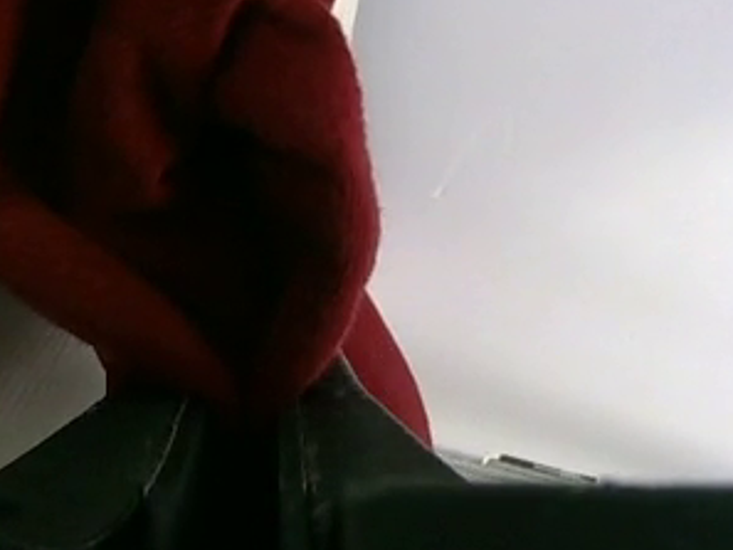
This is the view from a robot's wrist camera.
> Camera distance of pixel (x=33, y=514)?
Roughly 7 cm.
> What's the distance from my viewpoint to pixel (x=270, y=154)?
Roughly 11 cm.
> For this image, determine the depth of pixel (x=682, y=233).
Roughly 85 cm.
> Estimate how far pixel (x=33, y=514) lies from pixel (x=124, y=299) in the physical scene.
Roughly 4 cm.
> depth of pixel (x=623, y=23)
Roughly 77 cm.
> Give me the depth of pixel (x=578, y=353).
Roughly 94 cm.
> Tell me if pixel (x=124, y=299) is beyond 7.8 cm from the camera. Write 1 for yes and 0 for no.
1
